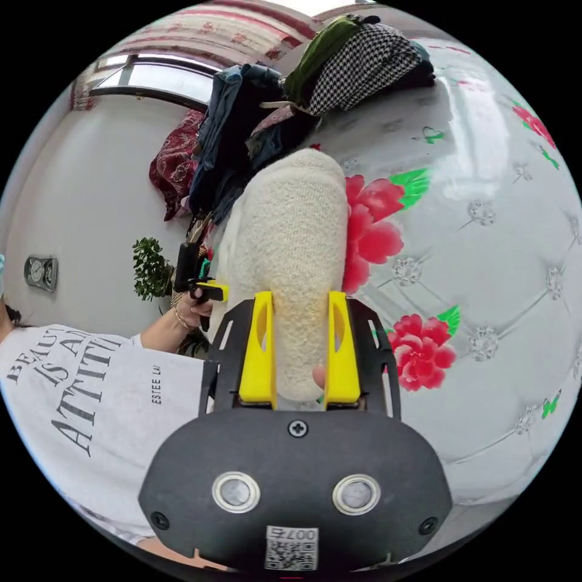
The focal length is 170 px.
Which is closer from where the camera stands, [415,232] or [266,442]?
[266,442]

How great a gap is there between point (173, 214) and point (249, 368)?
5.643 feet

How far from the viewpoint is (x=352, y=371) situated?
0.220 feet

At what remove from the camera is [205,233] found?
1.00 metres

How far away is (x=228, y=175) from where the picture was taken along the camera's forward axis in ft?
1.88

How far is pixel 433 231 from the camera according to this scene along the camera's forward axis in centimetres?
13.4

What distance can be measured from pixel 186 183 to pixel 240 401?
4.952ft

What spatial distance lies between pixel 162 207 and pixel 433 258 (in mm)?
1836

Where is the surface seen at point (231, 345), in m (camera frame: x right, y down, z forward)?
(-0.030, 0.024, 0.080)

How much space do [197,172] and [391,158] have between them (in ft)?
2.57

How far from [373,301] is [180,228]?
5.597 feet

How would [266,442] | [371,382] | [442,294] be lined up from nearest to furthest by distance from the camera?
[266,442] → [371,382] → [442,294]

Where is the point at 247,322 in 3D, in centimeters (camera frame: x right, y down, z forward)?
(-2.5, 1.5, 9.1)

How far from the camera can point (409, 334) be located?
0.14m

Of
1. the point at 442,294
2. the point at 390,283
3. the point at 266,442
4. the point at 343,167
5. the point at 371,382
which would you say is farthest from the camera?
the point at 343,167

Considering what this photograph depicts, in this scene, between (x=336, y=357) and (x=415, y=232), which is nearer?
(x=336, y=357)

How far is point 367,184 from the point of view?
7.84 inches

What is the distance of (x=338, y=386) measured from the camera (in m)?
0.06

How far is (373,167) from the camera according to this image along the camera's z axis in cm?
19.1

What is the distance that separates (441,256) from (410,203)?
75mm

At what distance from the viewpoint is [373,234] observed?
187mm

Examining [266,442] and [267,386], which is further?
[267,386]

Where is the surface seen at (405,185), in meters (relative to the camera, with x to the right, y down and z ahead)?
(0.142, -0.138, 0.157)
